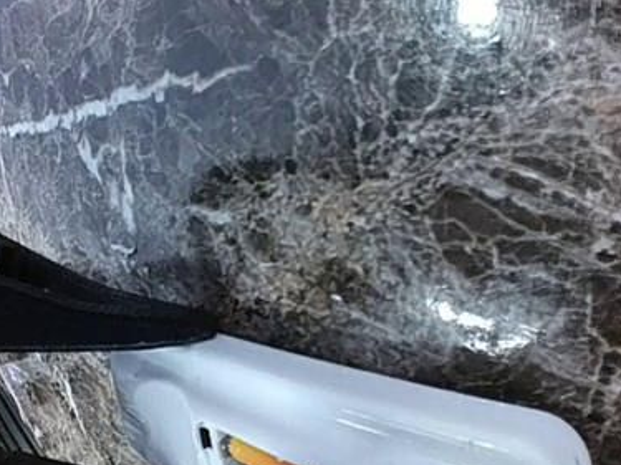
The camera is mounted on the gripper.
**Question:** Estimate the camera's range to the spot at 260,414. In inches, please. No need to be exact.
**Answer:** Close to 4 inches.

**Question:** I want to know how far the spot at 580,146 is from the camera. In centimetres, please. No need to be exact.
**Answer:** 7 centimetres or so.

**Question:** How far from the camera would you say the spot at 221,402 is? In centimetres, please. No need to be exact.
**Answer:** Roughly 11 centimetres.

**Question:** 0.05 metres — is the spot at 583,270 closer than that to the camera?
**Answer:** No.

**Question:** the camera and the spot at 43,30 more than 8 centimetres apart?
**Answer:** Yes.

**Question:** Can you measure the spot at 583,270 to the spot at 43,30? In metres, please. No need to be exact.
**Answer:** Somewhere around 0.20 metres.

